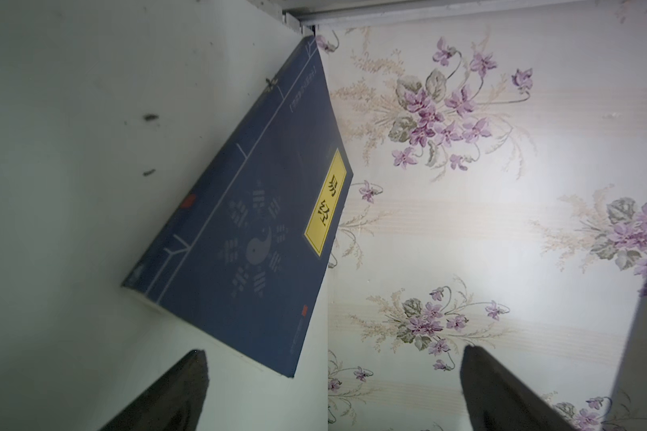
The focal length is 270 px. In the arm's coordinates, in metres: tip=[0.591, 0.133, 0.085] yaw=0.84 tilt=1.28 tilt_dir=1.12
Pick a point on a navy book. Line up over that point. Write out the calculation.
Navy book: pixel (231, 267)
Spot straight below the gripper: (202, 329)
Error right in the image ≈ 0.019 m
Error up in the image ≈ 0.018 m
Image right, in the arm's axes = (cos(yaw), sin(yaw)) = (cos(0.84), sin(0.84)) = (0.667, 0.745)
Image up, in the arm's axes = (-sin(yaw), cos(yaw)) = (-0.745, 0.667)
Move = error right · image right + error up · image up = 0.019 · (0.667, 0.745) + 0.018 · (-0.745, 0.667) = (-0.001, 0.026) m
Target = tip + move = (0.591, 0.133) + (-0.001, 0.026) = (0.590, 0.159) m
Distance to move = √((-0.001)² + 0.026²) = 0.026 m
Lined up to begin with (within 0.02 m)? 0.026 ≥ 0.02, so no
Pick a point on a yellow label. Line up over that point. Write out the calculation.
Yellow label: pixel (322, 217)
Spot straight below the gripper: (202, 329)
Error right in the image ≈ 0.122 m
Error up in the image ≈ 0.017 m
Image right, in the arm's axes = (cos(yaw), sin(yaw)) = (cos(0.84), sin(0.84)) = (0.667, 0.745)
Image up, in the arm's axes = (-sin(yaw), cos(yaw)) = (-0.745, 0.667)
Move = error right · image right + error up · image up = 0.122 · (0.667, 0.745) + 0.017 · (-0.745, 0.667) = (0.069, 0.102) m
Target = tip + move = (0.591, 0.133) + (0.069, 0.102) = (0.660, 0.235) m
Distance to move = √(0.069² + 0.102²) = 0.123 m
Lined up to begin with (within 0.02 m)? 0.123 ≥ 0.02, so no
